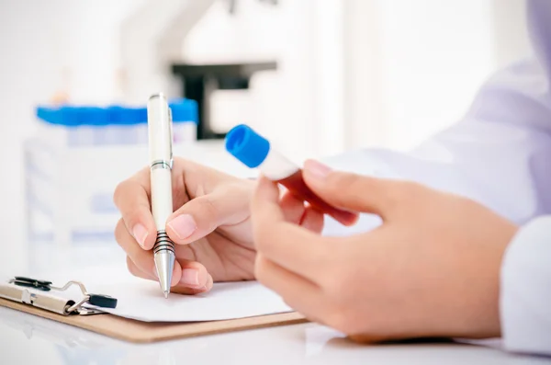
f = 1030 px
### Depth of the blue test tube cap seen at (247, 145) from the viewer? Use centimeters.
About 52.8 cm from the camera.

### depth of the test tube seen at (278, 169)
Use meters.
0.545 m, roughly.

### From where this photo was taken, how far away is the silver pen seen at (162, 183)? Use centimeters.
Close to 68.8 cm.

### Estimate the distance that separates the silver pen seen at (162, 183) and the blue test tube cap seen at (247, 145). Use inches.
6.8 in or so.

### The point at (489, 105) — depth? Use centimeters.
Around 84.2 cm.

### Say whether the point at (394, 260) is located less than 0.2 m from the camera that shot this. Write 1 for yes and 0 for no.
0

